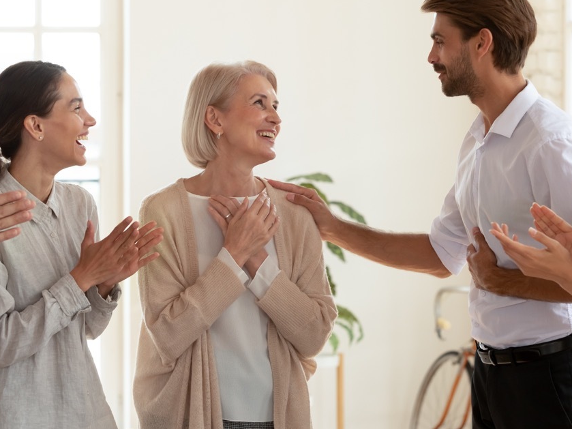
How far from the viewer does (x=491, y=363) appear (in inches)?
188

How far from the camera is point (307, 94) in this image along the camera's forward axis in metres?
9.59

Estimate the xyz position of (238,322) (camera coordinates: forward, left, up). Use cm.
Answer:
(465, 13, -29)

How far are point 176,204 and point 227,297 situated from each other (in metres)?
0.43

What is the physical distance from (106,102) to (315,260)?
194 inches

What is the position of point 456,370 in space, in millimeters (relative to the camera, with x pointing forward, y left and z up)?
(10072, -995, -911)

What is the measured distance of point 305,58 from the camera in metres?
9.57

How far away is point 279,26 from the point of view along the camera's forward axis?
31.1 feet

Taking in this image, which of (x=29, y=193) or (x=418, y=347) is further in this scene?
(x=418, y=347)

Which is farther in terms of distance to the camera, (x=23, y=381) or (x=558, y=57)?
(x=558, y=57)

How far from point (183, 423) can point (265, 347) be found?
1.01 ft

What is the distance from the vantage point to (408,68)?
983cm

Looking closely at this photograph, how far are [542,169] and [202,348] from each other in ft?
3.31

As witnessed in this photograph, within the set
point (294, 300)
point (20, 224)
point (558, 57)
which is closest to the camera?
point (20, 224)

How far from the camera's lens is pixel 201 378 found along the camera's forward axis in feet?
14.7

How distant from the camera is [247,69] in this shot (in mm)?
4957

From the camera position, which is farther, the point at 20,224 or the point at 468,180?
the point at 468,180

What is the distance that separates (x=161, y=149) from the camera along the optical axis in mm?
9124

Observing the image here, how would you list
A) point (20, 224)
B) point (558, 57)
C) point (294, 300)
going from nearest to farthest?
1. point (20, 224)
2. point (294, 300)
3. point (558, 57)

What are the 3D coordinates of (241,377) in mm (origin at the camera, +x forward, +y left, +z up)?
(4578, 119, -432)

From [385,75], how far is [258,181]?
15.8 ft

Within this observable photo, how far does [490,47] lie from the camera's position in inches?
194

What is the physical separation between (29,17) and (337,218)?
435 centimetres
